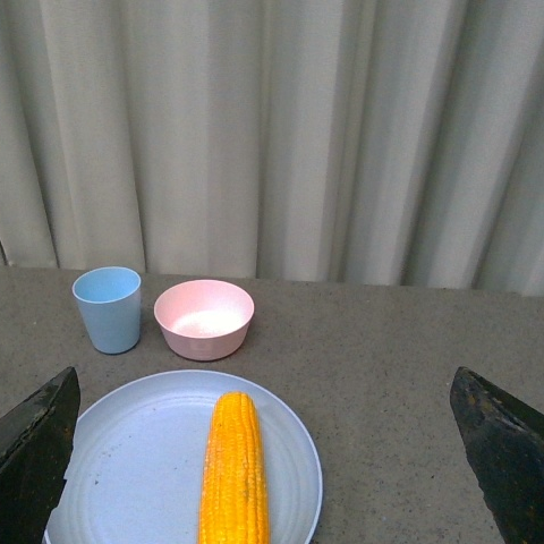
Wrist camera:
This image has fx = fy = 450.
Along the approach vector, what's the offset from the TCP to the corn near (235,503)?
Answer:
12.1 centimeters
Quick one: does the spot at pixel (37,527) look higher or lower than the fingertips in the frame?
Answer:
lower
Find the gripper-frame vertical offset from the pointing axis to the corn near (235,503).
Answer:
23.0 centimeters down
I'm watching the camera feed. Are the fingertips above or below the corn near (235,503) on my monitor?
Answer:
above
